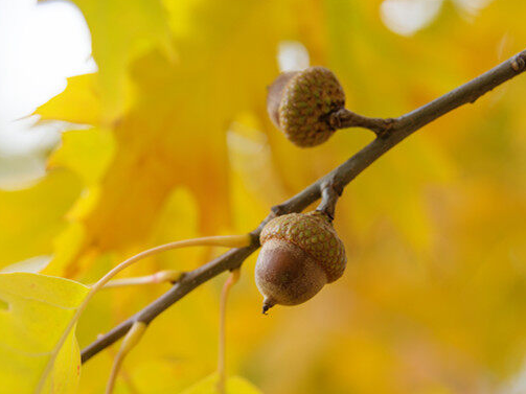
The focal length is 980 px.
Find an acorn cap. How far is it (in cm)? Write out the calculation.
Pixel: (310, 239)
Edge pixels: (273, 218), (345, 260)
Span in the image = sqrt((345 - 273)^2 + (260 - 218)^2) = 83 px
Real span: about 1.4 cm
Depth = focal length * real span / span in the image = 980 * 1.4 / 83 = 16.5 cm
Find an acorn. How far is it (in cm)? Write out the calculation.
Pixel: (297, 258)
Edge pixels: (263, 311), (328, 217)
Span in the image = sqrt((328 - 263)^2 + (311 - 217)^2) = 114 px
Real span: about 1.9 cm
Depth = focal length * real span / span in the image = 980 * 1.9 / 114 = 16.3 cm
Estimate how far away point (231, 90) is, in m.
0.239
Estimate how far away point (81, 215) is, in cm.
20.9
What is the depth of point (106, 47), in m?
0.195
